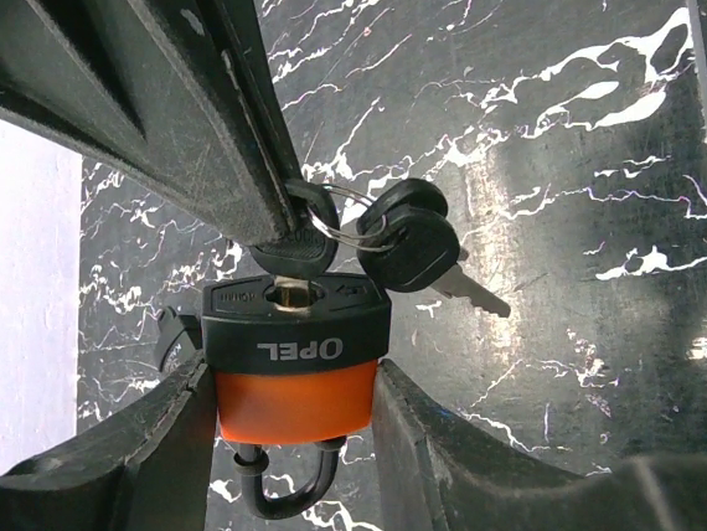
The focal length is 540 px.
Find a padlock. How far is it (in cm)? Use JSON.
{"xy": [295, 338], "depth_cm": 12.3}
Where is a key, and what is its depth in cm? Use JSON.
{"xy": [295, 257], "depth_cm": 12.5}
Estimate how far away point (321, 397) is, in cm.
12.9
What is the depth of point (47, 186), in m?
0.73
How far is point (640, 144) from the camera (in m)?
0.22
